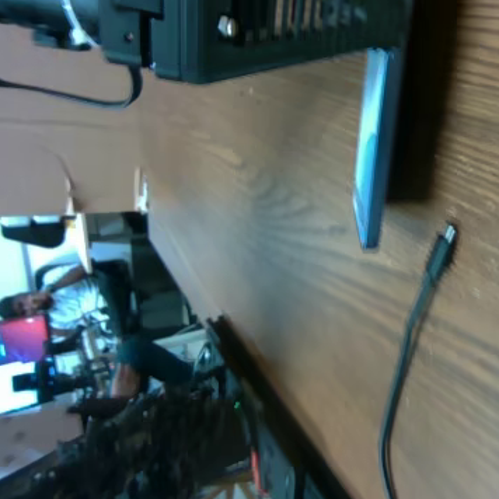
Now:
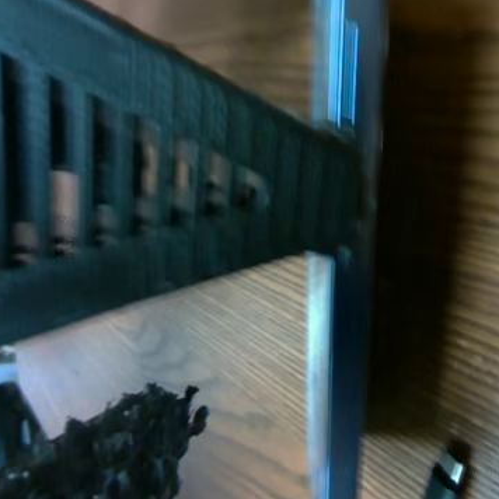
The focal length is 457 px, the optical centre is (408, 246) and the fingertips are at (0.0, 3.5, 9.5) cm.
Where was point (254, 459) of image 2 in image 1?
[333, 258]
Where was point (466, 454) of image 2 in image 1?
[457, 226]
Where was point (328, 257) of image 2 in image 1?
[386, 51]
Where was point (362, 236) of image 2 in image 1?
[401, 44]
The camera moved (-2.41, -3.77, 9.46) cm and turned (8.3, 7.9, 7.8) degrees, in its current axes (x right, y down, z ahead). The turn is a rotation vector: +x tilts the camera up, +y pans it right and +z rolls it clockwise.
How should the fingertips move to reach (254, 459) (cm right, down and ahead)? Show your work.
Same point in image 1: (333, 258)
Lens distortion: small
Corrected for the turn = (333, 258) rotated by (-8.3, -7.9, -7.8) degrees = (272, 341)
Parallax in y = 341 - 459 = -118 px
Pixels from centre = 341 - 246 = 95 px
Depth = (focal length × move down - pixels from centre × move ahead) / parallax = (457 × (-3.77) - 95 × 9.46) / (-118) = (-1722.89 - 898.7) / (-118) = -2621.59 / (-118) = 22.2 cm
Right of the camera = (x - centre x) × depth / focal length = (254 - 408) × 22.2 / 457 = -7.5 cm
Down from the camera = (y - centre y) × depth / focal length = (459 - 246) × 22.2 / 457 = 10.3 cm
Offset = (right, down, depth) - fingertips = (-7.5, 10.3, 22.2) - (0.0, 3.5, 9.5) = (-7.5, 6.8, 12.7) cm
Is that point where the fingertips would close? no
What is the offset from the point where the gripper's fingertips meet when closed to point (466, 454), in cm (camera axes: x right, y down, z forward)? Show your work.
Same point in image 1: (457, 226)
Lens distortion: small
Corrected for the turn = (457, 226) rotated by (-8.3, -7.9, -7.8) degrees = (395, 290)
Parallax in y = 290 - 454 = -164 px
Pixels from centre = 290 - 246 = 44 px
Depth = (focal length × move down - pixels from centre × move ahead) / parallax = (457 × (-3.77) - 44 × 9.46) / (-164) = (-1722.89 - 416.24) / (-164) = -2139.13 / (-164) = 13.0 cm
Right of the camera = (x - centre x) × depth / focal length = (466 - 408) × 13.0 / 457 = 1.6 cm
Down from the camera = (y - centre y) × depth / focal length = (454 - 246) × 13.0 / 457 = 5.9 cm
Offset = (right, down, depth) - fingertips = (1.6, 5.9, 13.0) - (0.0, 3.5, 9.5) = (1.6, 2.4, 3.5) cm
Is that point where the fingertips would close? no
